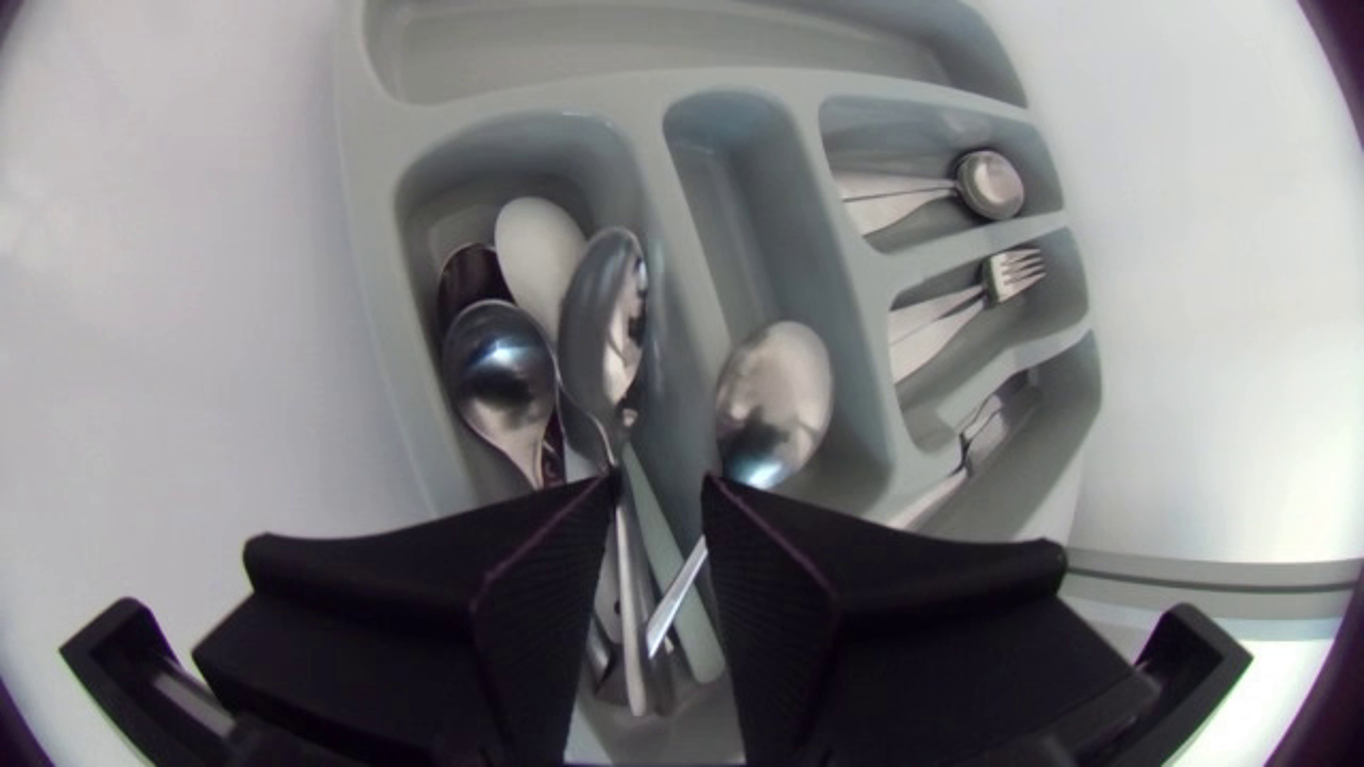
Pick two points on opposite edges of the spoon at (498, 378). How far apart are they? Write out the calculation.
Real size ≈ 3.4 cm
Endpoints: (498, 301), (498, 450)
Apparent size = 450 − 301 = 149 px
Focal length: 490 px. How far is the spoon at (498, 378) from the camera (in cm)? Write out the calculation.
Distance = focal length × real size ÷ apparent size = 490 × 3.4 ÷ 149 = 11.2 cm
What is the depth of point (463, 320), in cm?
10.4
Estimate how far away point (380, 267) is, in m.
0.089
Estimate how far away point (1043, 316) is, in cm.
22.1
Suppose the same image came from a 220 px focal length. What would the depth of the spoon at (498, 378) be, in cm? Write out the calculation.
Distance = focal length × real size ÷ apparent size = 220 × 3.4 ÷ 149 = 5.0 cm
